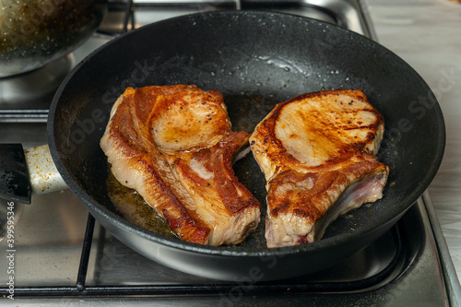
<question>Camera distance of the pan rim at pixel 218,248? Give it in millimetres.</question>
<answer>~438 mm.</answer>
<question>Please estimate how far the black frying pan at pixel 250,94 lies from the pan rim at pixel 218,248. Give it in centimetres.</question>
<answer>~22 cm.</answer>
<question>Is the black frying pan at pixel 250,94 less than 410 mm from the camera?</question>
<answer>No.</answer>
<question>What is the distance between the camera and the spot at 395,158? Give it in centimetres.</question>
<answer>~57 cm.</answer>
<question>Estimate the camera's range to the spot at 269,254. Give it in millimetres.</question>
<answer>~438 mm.</answer>
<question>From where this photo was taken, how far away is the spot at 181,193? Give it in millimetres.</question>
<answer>~525 mm.</answer>
